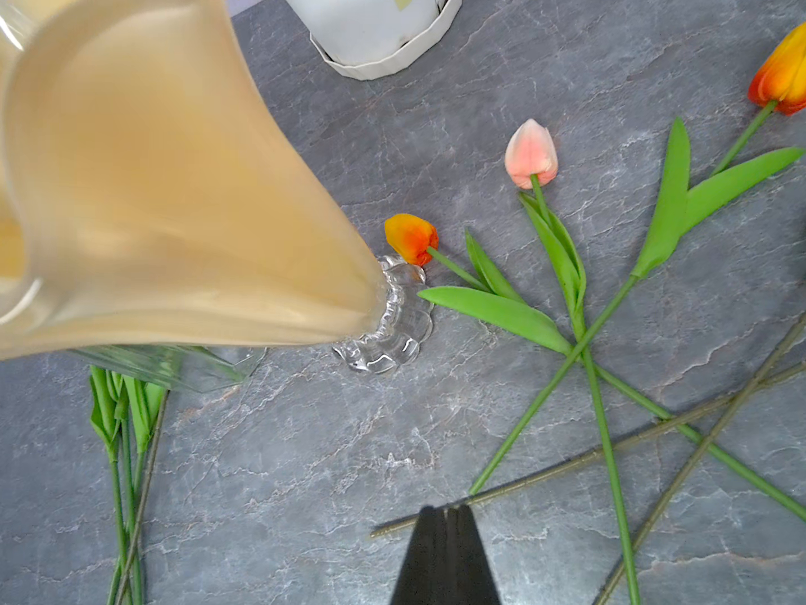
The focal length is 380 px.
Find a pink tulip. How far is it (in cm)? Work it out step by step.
Pixel: (532, 150)
Edges: (506, 167), (554, 143)
Apparent size = sqrt((554 - 506)^2 + (167 - 143)^2) = 54 px
True size: about 3.5 cm
Depth = focal length * true size / apparent size = 380 * 3.5 / 54 = 24.6 cm
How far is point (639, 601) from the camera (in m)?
0.204
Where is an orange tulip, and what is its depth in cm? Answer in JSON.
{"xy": [787, 82], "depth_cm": 21.7}
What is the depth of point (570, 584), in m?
0.219
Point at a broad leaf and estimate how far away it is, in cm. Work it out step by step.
Pixel: (510, 314)
Edges: (437, 287), (562, 336)
Apparent size = sqrt((562 - 437)^2 + (336 - 287)^2) = 134 px
True size: about 8.7 cm
Depth = focal length * true size / apparent size = 380 * 8.7 / 134 = 24.7 cm
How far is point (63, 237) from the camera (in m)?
0.074
